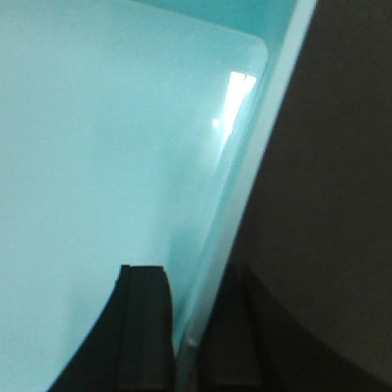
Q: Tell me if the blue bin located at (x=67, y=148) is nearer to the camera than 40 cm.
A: Yes.
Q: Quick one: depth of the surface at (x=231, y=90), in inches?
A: Roughly 8.0 in from the viewpoint.
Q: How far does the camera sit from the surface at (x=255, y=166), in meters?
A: Roughly 0.163 m from the viewpoint.
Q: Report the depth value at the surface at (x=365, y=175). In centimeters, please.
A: Around 38.2 cm.
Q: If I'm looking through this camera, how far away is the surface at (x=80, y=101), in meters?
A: Roughly 0.200 m from the viewpoint.
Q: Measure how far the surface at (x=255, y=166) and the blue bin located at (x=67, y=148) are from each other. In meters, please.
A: Straight line: 0.097 m.
